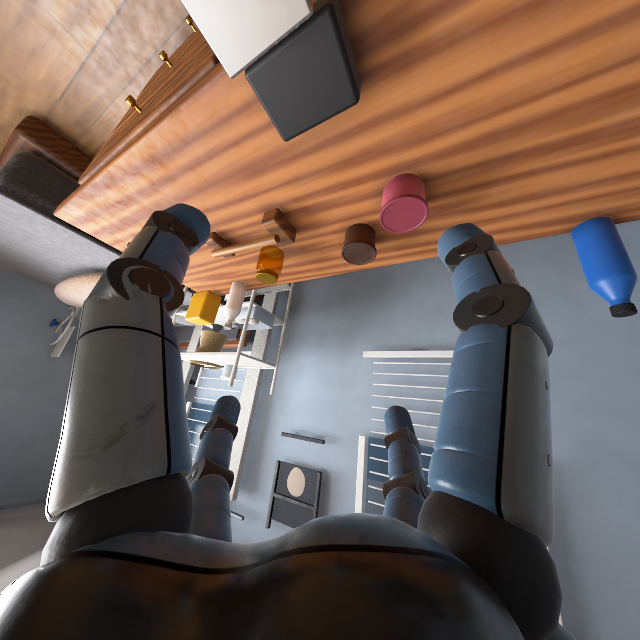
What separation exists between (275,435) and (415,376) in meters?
1.359

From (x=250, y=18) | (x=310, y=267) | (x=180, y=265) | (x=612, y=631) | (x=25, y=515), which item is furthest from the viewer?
(x=25, y=515)

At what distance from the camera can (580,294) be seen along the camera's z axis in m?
1.518

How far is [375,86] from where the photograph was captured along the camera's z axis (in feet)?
1.268

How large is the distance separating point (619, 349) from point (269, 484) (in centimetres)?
257.9

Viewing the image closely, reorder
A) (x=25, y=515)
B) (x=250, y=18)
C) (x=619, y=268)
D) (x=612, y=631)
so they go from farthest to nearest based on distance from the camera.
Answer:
(x=25, y=515), (x=612, y=631), (x=619, y=268), (x=250, y=18)

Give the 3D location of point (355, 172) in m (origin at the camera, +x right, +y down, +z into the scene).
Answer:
(0.080, -0.333, 0.526)

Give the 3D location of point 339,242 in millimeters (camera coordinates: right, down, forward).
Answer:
(62, -248, 746)

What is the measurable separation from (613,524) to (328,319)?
208.0 cm

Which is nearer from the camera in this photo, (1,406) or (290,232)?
(290,232)

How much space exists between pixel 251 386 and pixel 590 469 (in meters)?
2.364

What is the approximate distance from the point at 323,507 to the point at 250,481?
0.744m

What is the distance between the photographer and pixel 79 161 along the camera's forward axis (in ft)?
5.027

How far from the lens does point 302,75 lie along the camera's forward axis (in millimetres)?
343

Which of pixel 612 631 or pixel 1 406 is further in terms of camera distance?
pixel 1 406

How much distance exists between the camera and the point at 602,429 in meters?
1.259

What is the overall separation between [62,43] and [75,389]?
2.014 meters

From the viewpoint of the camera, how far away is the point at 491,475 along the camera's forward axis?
0.038 meters

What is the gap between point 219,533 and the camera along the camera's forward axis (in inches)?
3.29

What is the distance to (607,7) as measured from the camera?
291 millimetres

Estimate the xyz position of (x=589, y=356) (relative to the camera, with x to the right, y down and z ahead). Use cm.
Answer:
(160.5, 21.7, 138.9)

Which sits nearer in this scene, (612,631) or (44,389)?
(612,631)

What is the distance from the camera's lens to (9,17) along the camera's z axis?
1.021 meters
